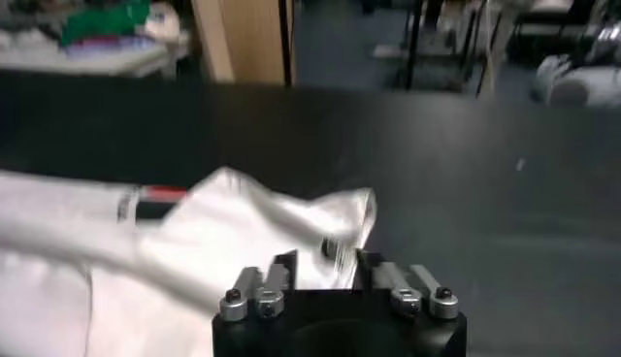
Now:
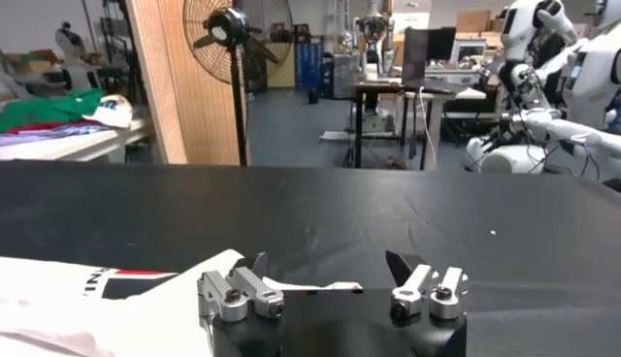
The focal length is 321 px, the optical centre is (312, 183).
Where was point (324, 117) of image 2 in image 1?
[378, 30]
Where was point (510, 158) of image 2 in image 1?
[589, 83]
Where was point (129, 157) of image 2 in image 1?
[180, 70]
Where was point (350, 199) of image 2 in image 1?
[384, 127]
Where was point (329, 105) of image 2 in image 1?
[385, 15]
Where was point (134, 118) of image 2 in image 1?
[181, 31]
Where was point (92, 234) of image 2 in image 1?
[152, 147]
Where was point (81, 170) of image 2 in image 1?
[133, 87]
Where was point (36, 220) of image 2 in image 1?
[107, 132]
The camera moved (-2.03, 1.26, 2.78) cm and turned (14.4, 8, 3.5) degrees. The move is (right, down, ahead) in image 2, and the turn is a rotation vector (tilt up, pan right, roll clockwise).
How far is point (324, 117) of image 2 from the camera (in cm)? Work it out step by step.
Same point in image 1: (378, 30)
Lens distortion: small
Without the rotation = (378, 30) rotated by (-14.4, -8, -3.5) degrees = (323, 120)
Shift in y = 120 - 117 = 3 px, too small to triangulate
Estimated depth ≈ 469.6 cm
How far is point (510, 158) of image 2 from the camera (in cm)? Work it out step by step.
Same point in image 1: (589, 83)
Lens distortion: small
Without the rotation = (589, 83) rotated by (-14.4, -8, -3.5) degrees = (505, 159)
Shift in x = 505 - 510 = -5 px, too small to triangulate
Estimated depth ≈ 237.0 cm
